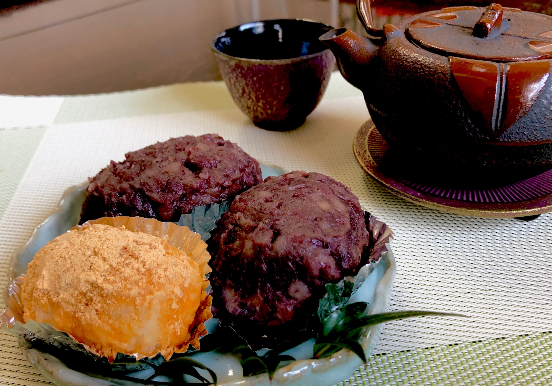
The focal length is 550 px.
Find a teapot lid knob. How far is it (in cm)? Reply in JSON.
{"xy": [489, 21], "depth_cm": 28.8}
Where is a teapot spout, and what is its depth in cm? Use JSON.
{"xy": [350, 54], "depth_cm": 31.4}
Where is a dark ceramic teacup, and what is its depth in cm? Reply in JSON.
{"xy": [275, 69], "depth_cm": 37.5}
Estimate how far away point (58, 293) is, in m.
0.231
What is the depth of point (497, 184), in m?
0.305
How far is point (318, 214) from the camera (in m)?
0.251
